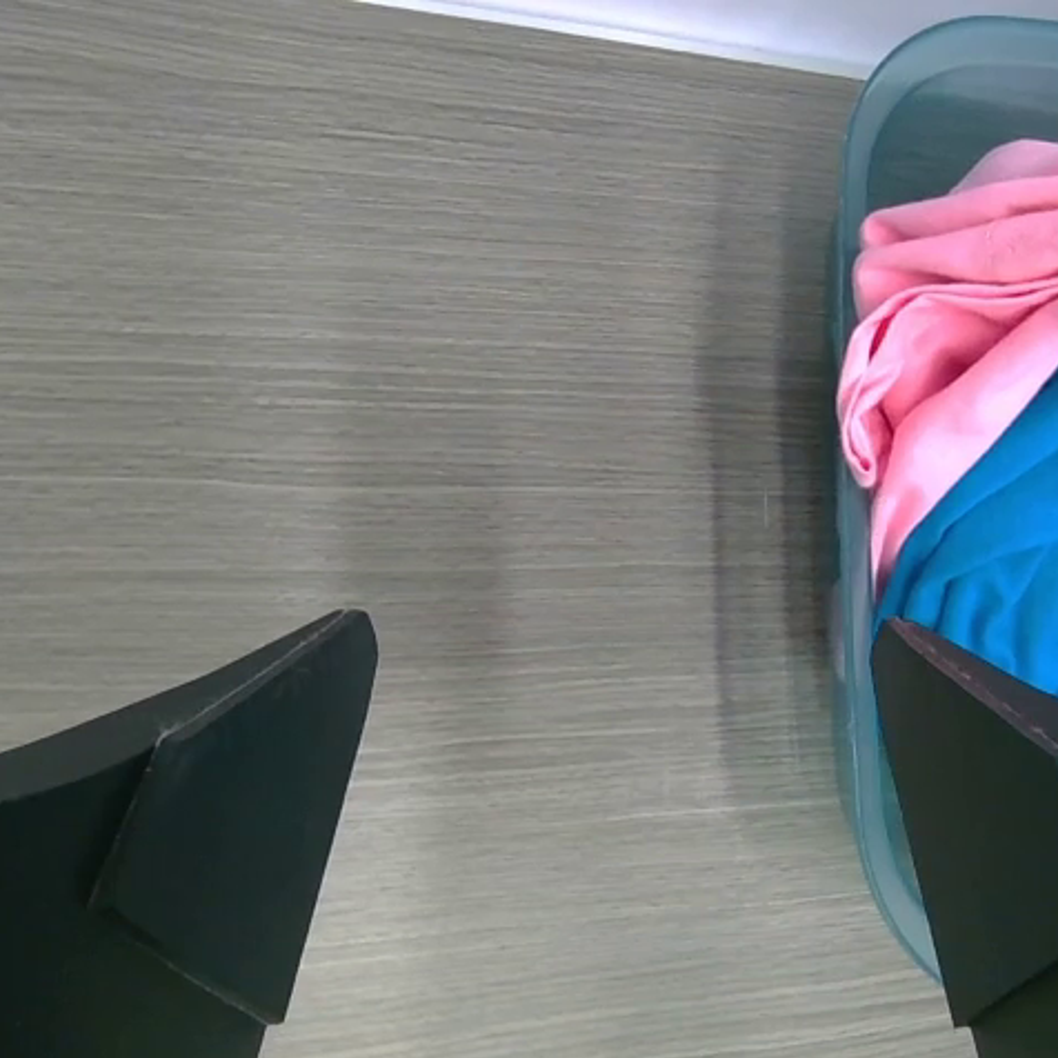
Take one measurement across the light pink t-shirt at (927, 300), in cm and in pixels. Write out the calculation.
Actual size ≈ 7.2 cm
Edges: (862, 247), (1037, 390)
Size in pixels = √((1037 - 862)² + (390 - 247)²) = 226 px
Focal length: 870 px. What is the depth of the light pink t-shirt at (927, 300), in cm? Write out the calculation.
Distance from the camera = focal length × actual size / size in pixels = 870 × 7.2 / 226 = 27.7 cm
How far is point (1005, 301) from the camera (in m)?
0.258
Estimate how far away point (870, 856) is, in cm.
28.0
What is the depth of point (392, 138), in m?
0.345
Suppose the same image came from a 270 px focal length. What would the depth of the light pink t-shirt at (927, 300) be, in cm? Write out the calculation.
Distance from the camera = focal length × actual size / size in pixels = 270 × 7.2 / 226 = 8.6 cm
